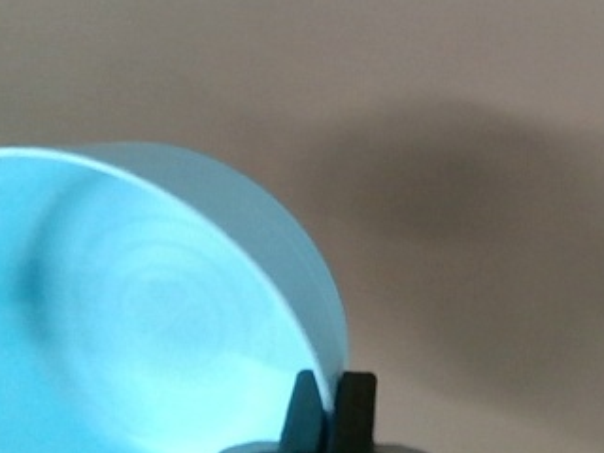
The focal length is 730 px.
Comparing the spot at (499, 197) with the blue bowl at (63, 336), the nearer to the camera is the blue bowl at (63, 336).
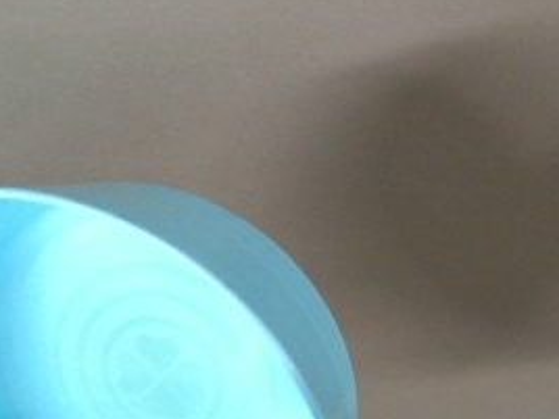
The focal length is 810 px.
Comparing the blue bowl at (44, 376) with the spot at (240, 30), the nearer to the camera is the blue bowl at (44, 376).
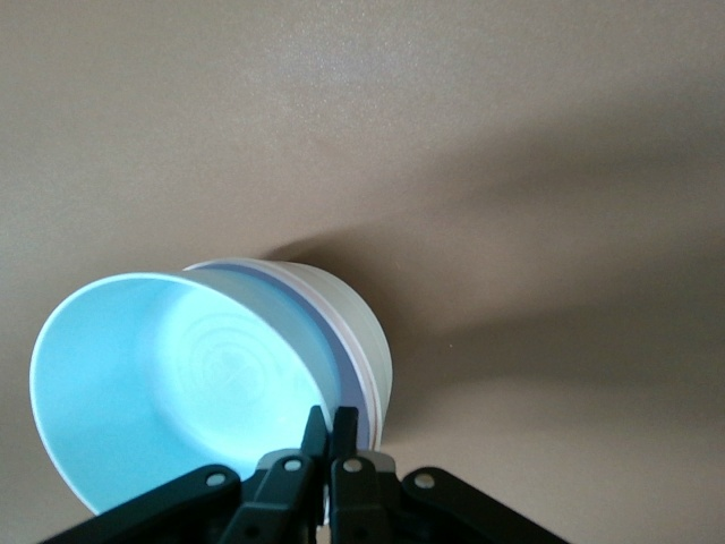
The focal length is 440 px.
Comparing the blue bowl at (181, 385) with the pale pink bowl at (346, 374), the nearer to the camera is the pale pink bowl.
